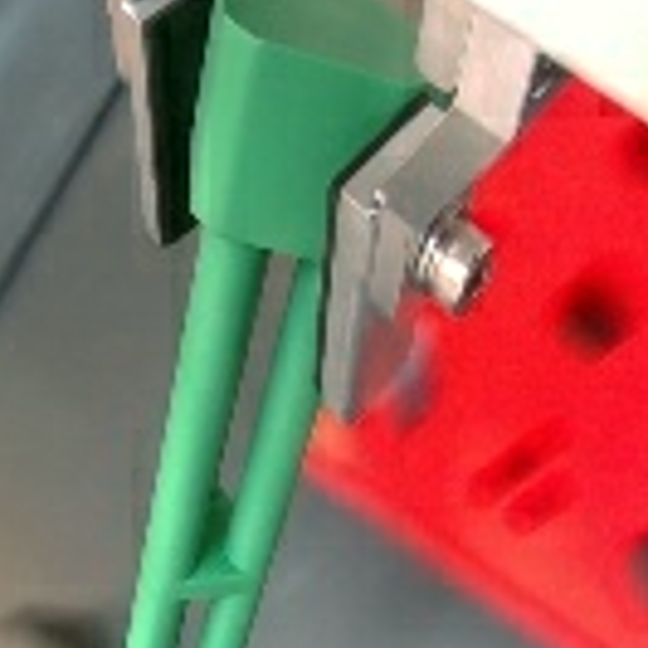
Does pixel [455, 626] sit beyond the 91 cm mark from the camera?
Nope
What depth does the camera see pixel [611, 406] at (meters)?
0.37 m
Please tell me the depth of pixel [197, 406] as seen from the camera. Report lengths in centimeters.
15 cm
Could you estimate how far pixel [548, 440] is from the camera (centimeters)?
38 cm
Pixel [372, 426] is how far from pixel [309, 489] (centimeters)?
7 cm
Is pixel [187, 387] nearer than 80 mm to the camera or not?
Nope
